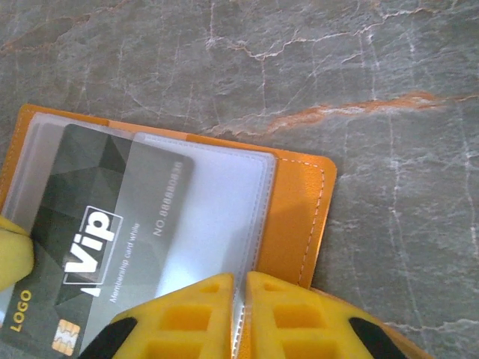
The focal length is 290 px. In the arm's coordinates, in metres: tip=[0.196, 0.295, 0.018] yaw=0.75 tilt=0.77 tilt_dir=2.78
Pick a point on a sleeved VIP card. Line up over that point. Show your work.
Sleeved VIP card: pixel (108, 213)
Where the gripper would land: (251, 284)
Gap right in the image ≈ -0.048 m
Gap up in the image ≈ 0.024 m
Image right, in the arm's axes = (cos(yaw), sin(yaw)) = (cos(0.75), sin(0.75)) = (0.732, 0.682)
Image up, in the arm's axes = (-sin(yaw), cos(yaw)) = (-0.682, 0.732)
Move = gap right × image right + gap up × image up = -0.048 × (0.732, 0.682) + 0.024 × (-0.682, 0.732) = (-0.052, -0.015) m
Target = tip + move = (0.196, 0.295) + (-0.052, -0.015) = (0.144, 0.280) m
Length of the move = √((-0.052)² + (-0.015)²) = 0.054 m
Lined up before moving (within 0.02 m)? 0.054 ≥ 0.02, so no
